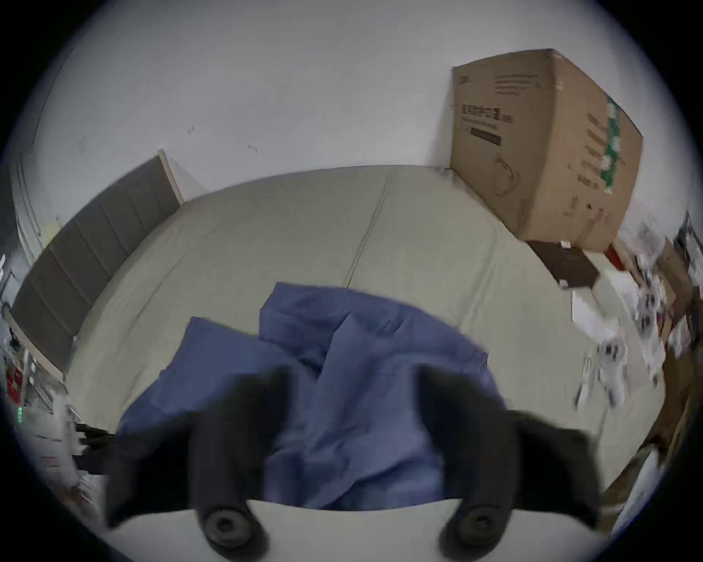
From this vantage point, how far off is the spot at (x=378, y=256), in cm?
38.4 cm
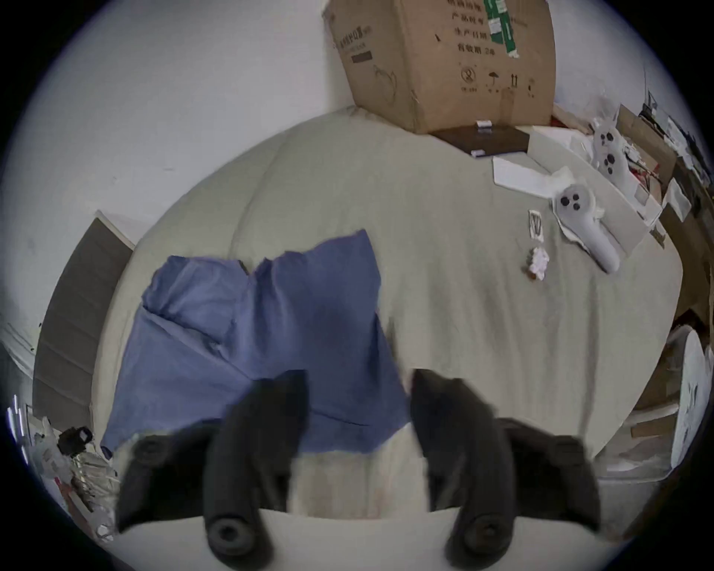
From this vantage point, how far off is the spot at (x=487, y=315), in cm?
16.8 cm
